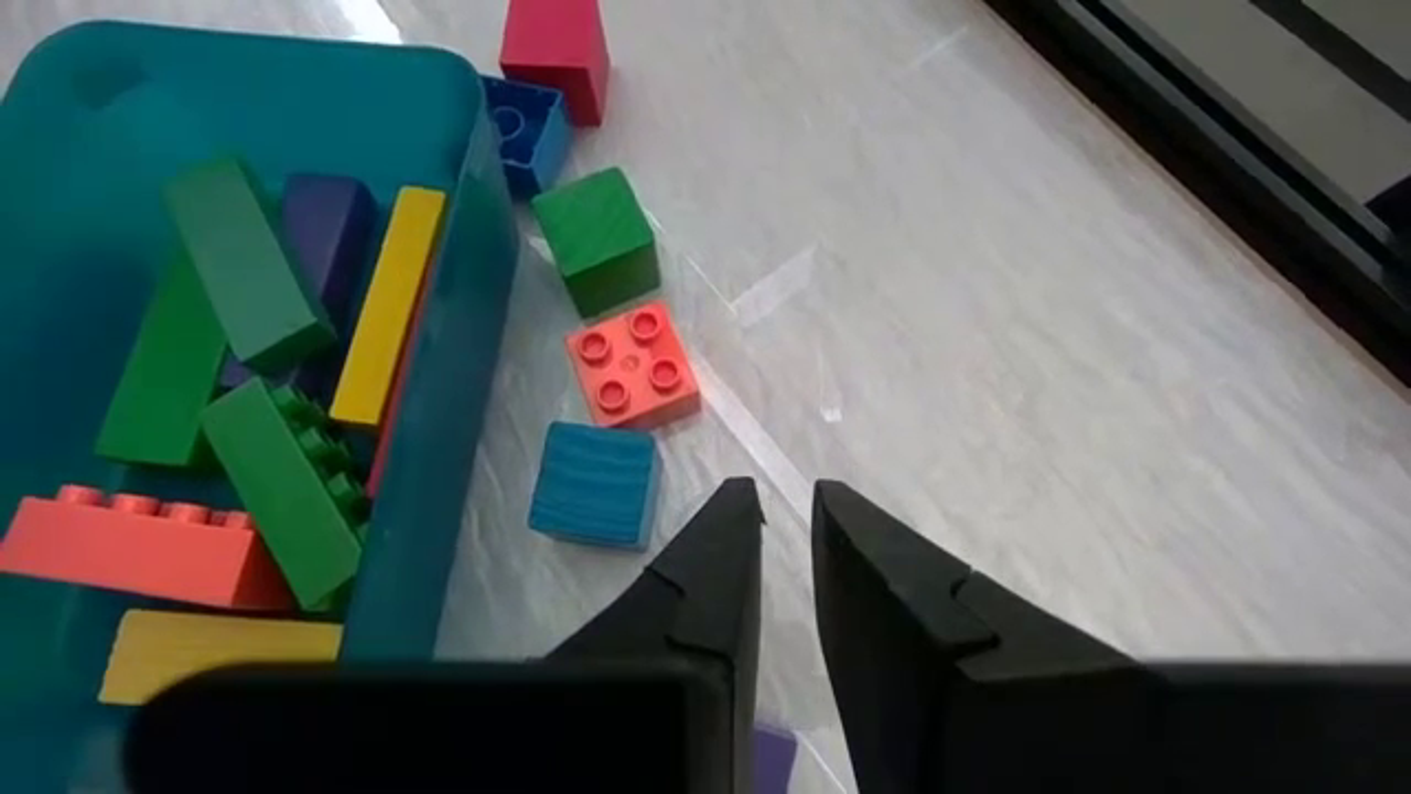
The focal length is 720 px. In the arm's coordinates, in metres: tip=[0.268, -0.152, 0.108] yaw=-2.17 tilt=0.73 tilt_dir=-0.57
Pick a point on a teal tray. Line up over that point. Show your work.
Teal tray: pixel (475, 201)
Spot straight below the gripper: (754, 596)
Gap right in the picture: about -0.074 m
Gap up in the picture: about 0.096 m
Picture right, in the arm's axes = (cos(yaw), sin(yaw)) = (cos(-2.17), sin(-2.17)) = (-0.564, -0.826)
Picture up, in the arm's axes = (-sin(yaw), cos(yaw)) = (0.826, -0.564)
Move = gap right * picture right + gap up * picture up = -0.074 * (-0.564, -0.826) + 0.096 * (0.826, -0.564) = (0.121, 0.007) m
Goal = tip + move = (0.268, -0.152) + (0.121, 0.007) = (0.389, -0.145) m
Distance to move = sqrt(0.121^2 + 0.007^2) = 0.121 m
Lined up before the move (within 0.02 m)? 0.121 >= 0.02, so no
